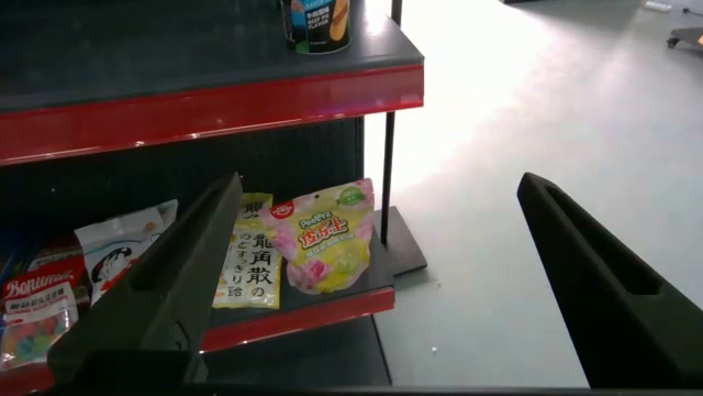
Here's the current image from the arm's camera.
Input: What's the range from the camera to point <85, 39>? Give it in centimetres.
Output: 39.6cm.
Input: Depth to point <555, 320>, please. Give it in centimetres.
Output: 124.0cm.
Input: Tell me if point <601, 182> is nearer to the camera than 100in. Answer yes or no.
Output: Yes.
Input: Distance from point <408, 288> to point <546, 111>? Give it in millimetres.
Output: 1396mm.
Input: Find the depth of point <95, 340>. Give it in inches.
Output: 2.5in.
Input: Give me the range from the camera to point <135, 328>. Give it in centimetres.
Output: 6.7cm.
